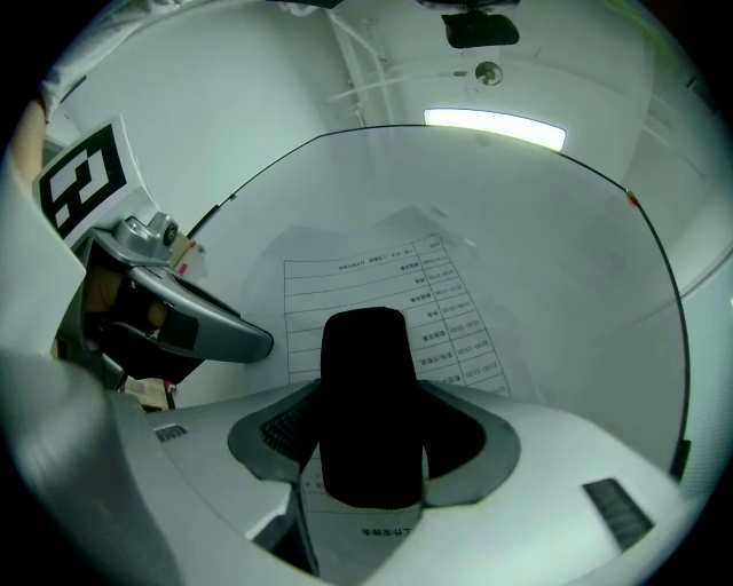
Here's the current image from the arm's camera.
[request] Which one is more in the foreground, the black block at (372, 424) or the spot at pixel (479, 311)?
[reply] the black block at (372, 424)
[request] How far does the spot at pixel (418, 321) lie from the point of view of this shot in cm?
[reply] around 12.5 cm
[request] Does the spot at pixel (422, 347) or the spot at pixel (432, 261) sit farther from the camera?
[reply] the spot at pixel (432, 261)
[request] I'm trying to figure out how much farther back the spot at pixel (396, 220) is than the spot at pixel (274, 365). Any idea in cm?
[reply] around 5.6 cm
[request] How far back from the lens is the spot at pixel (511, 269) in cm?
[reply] around 12.6 cm
